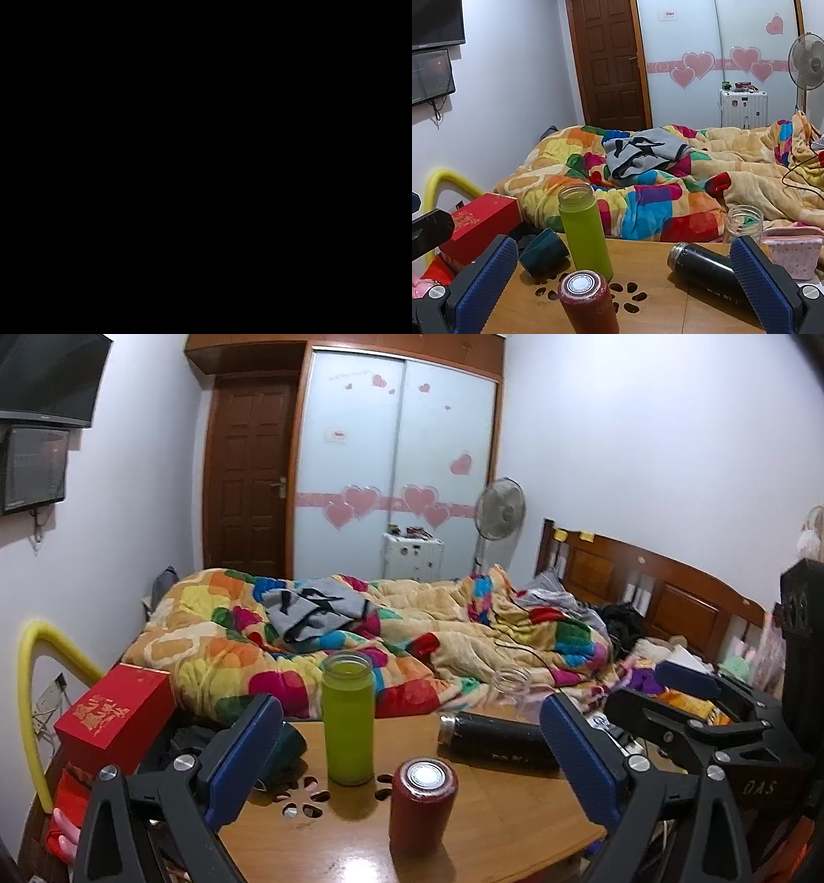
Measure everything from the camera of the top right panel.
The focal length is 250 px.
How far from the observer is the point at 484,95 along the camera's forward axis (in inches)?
63.94

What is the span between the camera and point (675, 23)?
6.370 feet

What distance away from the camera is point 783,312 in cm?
6.3

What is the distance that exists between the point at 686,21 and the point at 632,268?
2.142 meters

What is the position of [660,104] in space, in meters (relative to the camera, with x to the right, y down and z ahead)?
(0.392, -0.578, 2.286)

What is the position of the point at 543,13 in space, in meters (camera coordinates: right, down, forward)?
(-0.817, -1.691, 2.332)

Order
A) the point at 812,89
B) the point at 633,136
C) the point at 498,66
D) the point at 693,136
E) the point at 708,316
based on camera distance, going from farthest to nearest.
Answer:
the point at 498,66
the point at 812,89
the point at 693,136
the point at 633,136
the point at 708,316

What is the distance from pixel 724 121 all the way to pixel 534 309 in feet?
5.818

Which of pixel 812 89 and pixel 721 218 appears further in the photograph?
pixel 812 89

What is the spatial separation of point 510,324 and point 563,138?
1027 millimetres

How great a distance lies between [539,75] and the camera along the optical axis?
7.642 feet

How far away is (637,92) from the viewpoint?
2.855 meters

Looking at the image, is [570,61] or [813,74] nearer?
[813,74]

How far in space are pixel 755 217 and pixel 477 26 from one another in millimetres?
2028

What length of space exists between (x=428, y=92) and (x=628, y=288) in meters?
1.429

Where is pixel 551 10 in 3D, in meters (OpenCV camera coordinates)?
(-0.778, -1.820, 2.467)

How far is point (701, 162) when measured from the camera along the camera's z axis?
909mm

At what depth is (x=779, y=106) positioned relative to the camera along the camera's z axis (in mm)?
1931

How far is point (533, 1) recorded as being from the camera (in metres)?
2.103

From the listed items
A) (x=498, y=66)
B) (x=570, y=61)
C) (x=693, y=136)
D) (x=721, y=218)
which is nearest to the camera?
(x=721, y=218)

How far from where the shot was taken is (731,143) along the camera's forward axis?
43.45 inches

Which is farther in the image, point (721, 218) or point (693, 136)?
point (693, 136)

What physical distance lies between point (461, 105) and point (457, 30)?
507 mm
